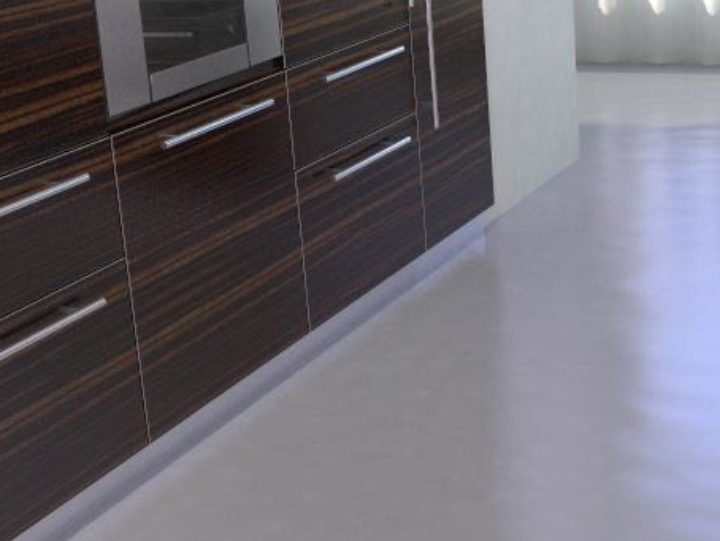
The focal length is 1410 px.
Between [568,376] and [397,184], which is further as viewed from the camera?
[397,184]

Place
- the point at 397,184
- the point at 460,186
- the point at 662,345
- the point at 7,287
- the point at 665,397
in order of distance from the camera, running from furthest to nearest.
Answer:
the point at 460,186 > the point at 397,184 > the point at 662,345 > the point at 665,397 > the point at 7,287

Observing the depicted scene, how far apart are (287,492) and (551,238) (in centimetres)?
207

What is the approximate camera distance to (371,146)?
4.46 metres

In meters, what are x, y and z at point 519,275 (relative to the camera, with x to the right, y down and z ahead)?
(0.55, 0.01, 4.88)

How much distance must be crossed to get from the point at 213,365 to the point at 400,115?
4.10ft

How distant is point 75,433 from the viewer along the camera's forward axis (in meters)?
3.30

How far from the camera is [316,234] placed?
4200mm

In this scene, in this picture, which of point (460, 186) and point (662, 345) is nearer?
point (662, 345)

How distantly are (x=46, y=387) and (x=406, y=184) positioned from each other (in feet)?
5.98

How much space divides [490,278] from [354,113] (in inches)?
34.2

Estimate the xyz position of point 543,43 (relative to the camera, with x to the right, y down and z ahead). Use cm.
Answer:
(77, -95, 584)

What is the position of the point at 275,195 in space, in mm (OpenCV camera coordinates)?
(-241, -212, 3979)

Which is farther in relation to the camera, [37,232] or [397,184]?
[397,184]

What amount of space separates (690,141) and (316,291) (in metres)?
2.83

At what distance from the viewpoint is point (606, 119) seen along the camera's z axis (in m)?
7.01

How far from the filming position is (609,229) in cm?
529

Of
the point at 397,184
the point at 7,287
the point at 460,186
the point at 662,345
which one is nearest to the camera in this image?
the point at 7,287

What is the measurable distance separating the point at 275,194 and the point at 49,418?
105 centimetres

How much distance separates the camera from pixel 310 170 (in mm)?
4135

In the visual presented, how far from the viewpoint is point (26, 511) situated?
317 cm

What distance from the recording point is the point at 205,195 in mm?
3675

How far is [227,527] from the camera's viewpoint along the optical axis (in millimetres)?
3335
